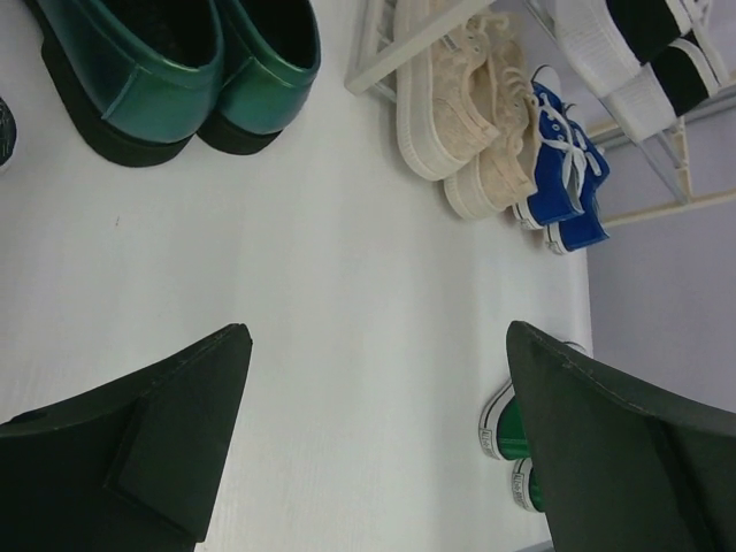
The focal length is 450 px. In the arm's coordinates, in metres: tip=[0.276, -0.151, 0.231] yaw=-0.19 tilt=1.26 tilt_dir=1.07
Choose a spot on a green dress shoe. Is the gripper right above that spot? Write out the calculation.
Green dress shoe: at (133, 66)
Going straight down, the gripper lands at: (159, 366)
Gap right in the picture ≈ -0.062 m
Gap up in the picture ≈ 0.150 m
Picture right, in the arm's axes = (cos(yaw), sin(yaw)) = (cos(-0.19), sin(-0.19)) = (0.982, -0.189)
Picture up, in the arm's axes = (-sin(yaw), cos(yaw)) = (0.189, 0.982)
Move = gap right · picture right + gap up · picture up = -0.062 · (0.982, -0.189) + 0.150 · (0.189, 0.982) = (-0.033, 0.159) m
Goal = tip + move = (0.276, -0.151) + (-0.033, 0.159) = (0.243, 0.008) m
Length of the move = √((-0.033)² + 0.159²) = 0.162 m
Lined up (within 0.02 m)? 0.162 ≥ 0.02, so no
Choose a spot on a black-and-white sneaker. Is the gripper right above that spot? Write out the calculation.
Black-and-white sneaker: at (606, 37)
Going straight down, the gripper lands at: (159, 366)
Gap right in the picture ≈ 0.207 m
Gap up in the picture ≈ 0.238 m
Picture right, in the arm's axes = (cos(yaw), sin(yaw)) = (cos(-0.19), sin(-0.19)) = (0.982, -0.189)
Picture up, in the arm's axes = (-sin(yaw), cos(yaw)) = (0.189, 0.982)
Move = gap right · picture right + gap up · picture up = 0.207 · (0.982, -0.189) + 0.238 · (0.189, 0.982) = (0.248, 0.195) m
Goal = tip + move = (0.276, -0.151) + (0.248, 0.195) = (0.524, 0.044) m
Length of the move = √(0.248² + 0.195²) = 0.315 m
Lined up (within 0.02 m)? 0.315 ≥ 0.02, so no
